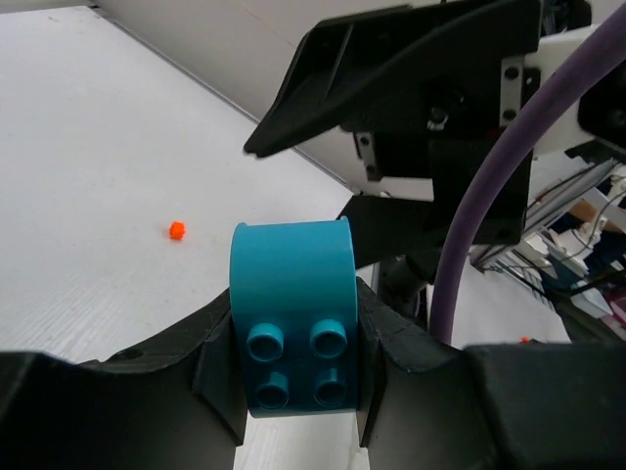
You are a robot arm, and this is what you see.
**how long the small teal brick at <291, 269> in real life
[centimetres]**
5.3 centimetres

**How much distance separates the camera from the small teal brick at <291, 269>, in centimetres?**
9.8 centimetres

**How wide should I open the fingers to get around the small teal brick at <291, 269>, in centimetres?**
3.2 centimetres

